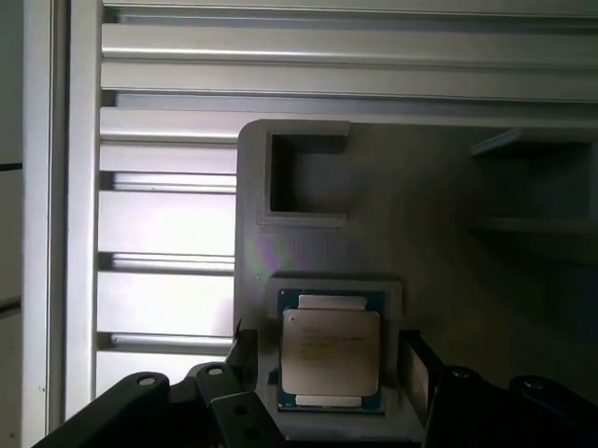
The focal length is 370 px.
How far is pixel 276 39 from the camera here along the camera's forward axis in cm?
17.5

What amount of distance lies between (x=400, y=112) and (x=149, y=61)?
0.403ft

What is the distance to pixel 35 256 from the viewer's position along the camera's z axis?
17.8 centimetres

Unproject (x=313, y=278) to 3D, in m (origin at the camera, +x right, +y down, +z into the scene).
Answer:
(0.006, 0.023, 0.170)

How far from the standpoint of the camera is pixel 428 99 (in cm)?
17.6

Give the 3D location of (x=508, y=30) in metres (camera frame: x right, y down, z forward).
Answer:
(0.100, -0.095, 0.174)

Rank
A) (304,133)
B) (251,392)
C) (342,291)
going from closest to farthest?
(251,392) < (304,133) < (342,291)

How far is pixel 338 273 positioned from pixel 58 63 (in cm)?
16.9

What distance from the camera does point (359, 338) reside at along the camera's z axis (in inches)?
6.20

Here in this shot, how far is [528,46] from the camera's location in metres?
0.174

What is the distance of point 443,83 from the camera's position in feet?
0.574

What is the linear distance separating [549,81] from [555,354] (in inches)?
5.10

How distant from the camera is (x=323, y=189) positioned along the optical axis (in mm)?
170

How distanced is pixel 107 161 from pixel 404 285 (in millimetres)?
153

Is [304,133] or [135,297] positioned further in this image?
[135,297]

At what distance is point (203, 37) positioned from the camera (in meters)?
0.175

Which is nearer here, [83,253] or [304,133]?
[304,133]

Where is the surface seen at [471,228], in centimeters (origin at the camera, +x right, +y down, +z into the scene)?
(7.9, 0.0, 16.9)

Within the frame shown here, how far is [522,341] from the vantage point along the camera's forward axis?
0.563ft

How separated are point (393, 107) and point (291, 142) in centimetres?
6.0

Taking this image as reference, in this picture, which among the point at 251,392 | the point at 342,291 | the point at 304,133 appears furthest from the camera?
the point at 342,291

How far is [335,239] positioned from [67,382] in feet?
0.496

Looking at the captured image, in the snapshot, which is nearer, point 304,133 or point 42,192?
point 304,133
